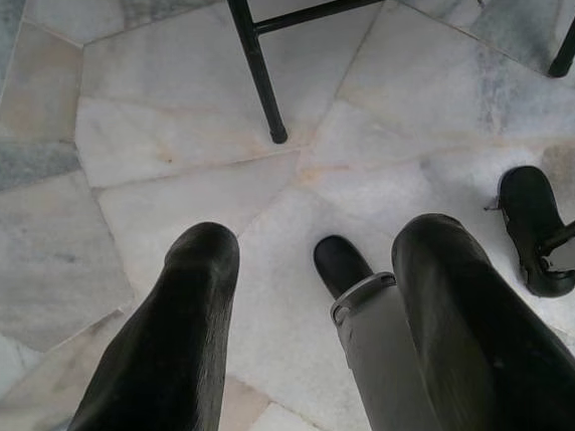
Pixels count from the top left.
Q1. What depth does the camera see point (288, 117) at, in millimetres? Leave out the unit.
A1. 611

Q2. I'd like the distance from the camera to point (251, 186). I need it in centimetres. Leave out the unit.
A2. 61.7

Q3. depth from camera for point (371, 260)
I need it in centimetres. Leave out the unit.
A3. 60.3

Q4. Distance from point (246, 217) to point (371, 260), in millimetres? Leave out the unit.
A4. 203

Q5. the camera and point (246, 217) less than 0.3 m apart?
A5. no

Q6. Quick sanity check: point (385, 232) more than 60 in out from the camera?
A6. no

